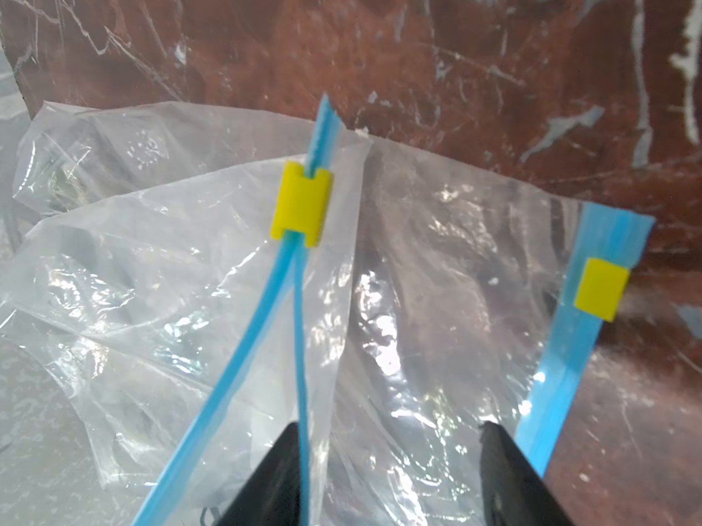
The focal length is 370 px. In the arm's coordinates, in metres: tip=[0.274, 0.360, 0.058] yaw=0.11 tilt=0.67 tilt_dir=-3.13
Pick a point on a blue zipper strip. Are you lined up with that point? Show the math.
Blue zipper strip: pixel (331, 122)
Spot straight below the gripper: (477, 338)
Gap right in the picture: about -0.066 m
Gap up in the picture: about 0.063 m
Picture right, in the arm's axes = (cos(yaw), sin(yaw)) = (cos(0.11), sin(0.11)) = (0.994, 0.110)
Picture up, in the arm's axes = (-sin(yaw), cos(yaw)) = (-0.110, 0.994)
Move = gap right * picture right + gap up * picture up = -0.066 * (0.994, 0.110) + 0.063 * (-0.110, 0.994) = (-0.073, 0.055) m
New position = tip + move = (0.274, 0.360) + (-0.073, 0.055) = (0.201, 0.415) m
Distance to move = sqrt((-0.073)^2 + 0.055^2) = 0.091 m
Lined up (within 0.02 m)? 0.091 >= 0.02, so no
